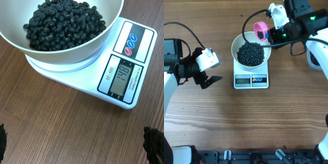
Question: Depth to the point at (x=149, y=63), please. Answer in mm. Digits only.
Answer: 258

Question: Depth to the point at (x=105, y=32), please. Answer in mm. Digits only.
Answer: 162

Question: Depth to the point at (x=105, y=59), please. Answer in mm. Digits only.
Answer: 240

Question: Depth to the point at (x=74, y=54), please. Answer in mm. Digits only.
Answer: 172

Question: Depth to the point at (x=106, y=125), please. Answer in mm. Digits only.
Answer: 227

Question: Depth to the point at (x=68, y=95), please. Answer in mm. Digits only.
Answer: 247

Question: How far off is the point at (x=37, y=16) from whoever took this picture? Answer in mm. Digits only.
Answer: 237

